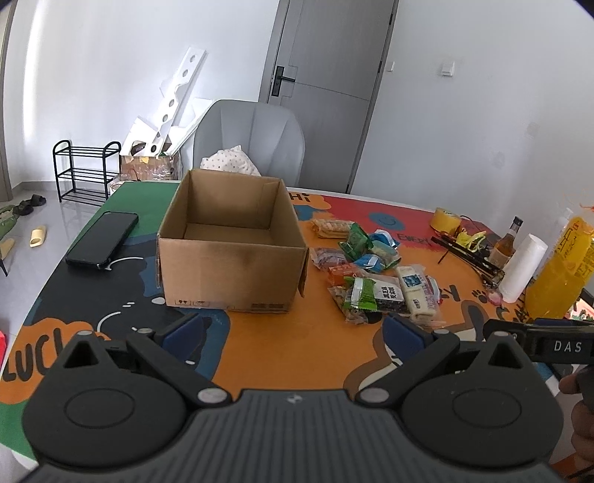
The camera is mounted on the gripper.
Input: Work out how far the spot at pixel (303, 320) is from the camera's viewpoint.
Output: 335mm.
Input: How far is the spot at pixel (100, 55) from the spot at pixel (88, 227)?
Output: 2030mm.
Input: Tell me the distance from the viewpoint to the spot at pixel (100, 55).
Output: 1309mm.
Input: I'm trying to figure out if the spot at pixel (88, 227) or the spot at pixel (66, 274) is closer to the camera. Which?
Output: The spot at pixel (66, 274).
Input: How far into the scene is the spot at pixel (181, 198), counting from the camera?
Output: 354mm.
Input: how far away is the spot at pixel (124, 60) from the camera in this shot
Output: 1395mm.
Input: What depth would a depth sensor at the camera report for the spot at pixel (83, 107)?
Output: 1504mm.
